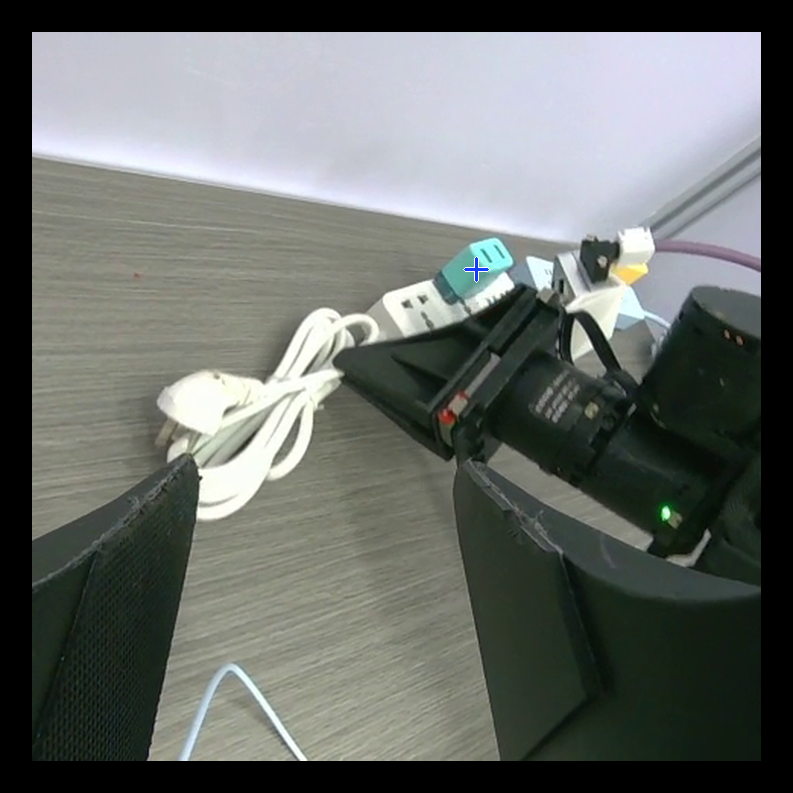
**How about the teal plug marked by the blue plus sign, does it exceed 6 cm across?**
Nope

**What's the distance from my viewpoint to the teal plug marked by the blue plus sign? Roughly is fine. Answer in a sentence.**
The camera sees the teal plug marked by the blue plus sign at a depth of 46 cm.

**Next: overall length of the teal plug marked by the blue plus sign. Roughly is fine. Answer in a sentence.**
Lengthwise, the teal plug marked by the blue plus sign comes in at around 6 cm.

